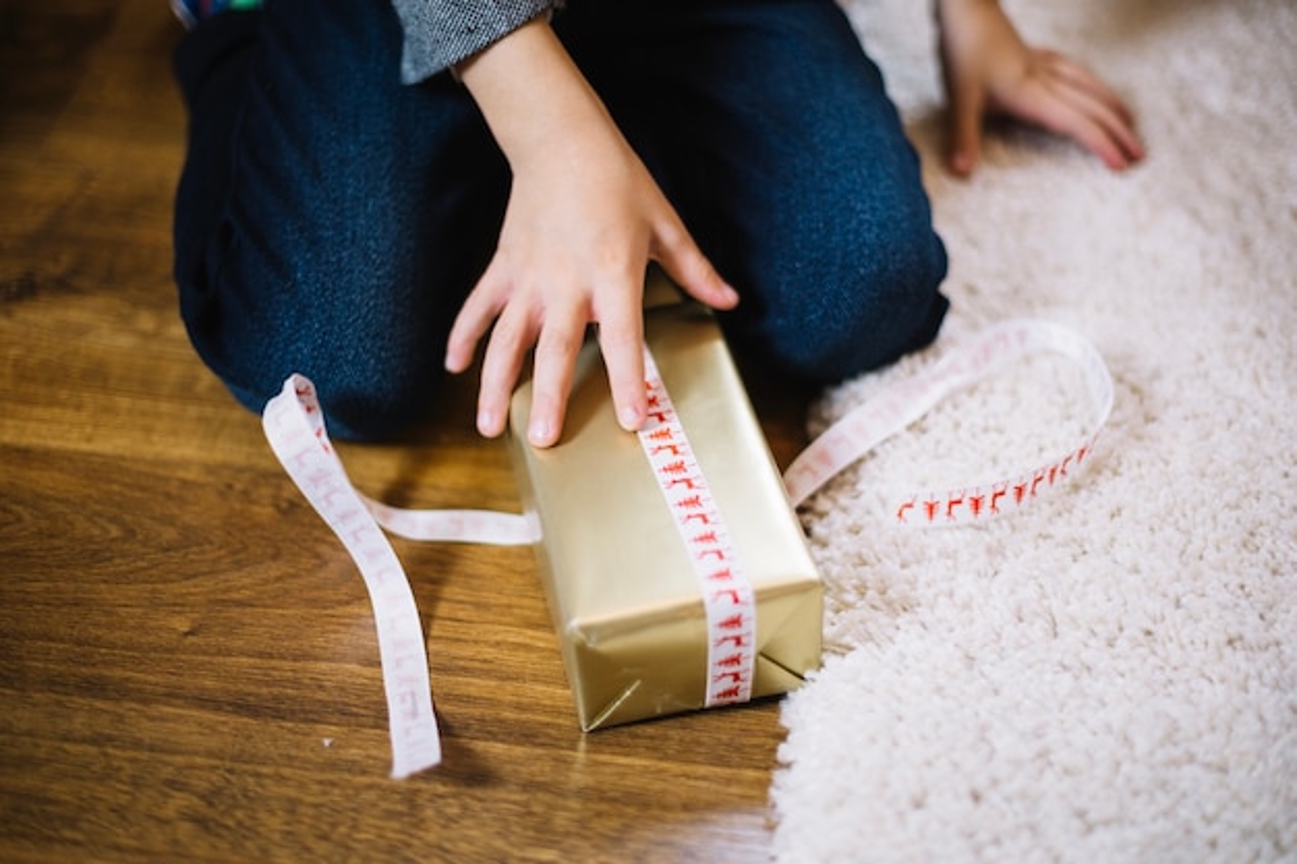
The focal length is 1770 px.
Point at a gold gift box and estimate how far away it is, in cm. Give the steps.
Pixel: (643, 541)
Endpoints: (651, 280), (676, 711)
Size in the image = √((676 - 651)² + (711 - 280)²) = 432 px
Physical size ≈ 17.0 cm
Distance from the camera = focal length × physical size / size in the image = 1770 × 17.0 / 432 = 69.7 cm
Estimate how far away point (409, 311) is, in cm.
79.0
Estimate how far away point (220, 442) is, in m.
0.821
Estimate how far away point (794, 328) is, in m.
0.809
